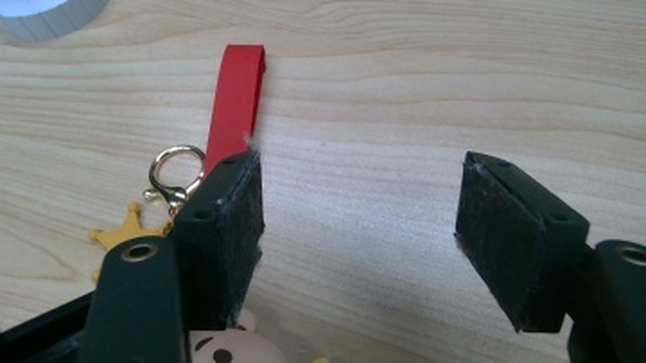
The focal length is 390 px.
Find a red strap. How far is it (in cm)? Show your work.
Position in the image: (241, 70)
Edges: (215, 106), (255, 113)
Span in the image = sqrt((255 - 215)^2 + (113 - 106)^2) = 41 px
Physical span: about 1.7 cm
Distance = focal length * physical span / span in the image = 390 * 1.7 / 41 = 16.2 cm
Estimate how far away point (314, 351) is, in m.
0.124
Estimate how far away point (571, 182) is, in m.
0.151
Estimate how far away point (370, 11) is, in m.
0.202
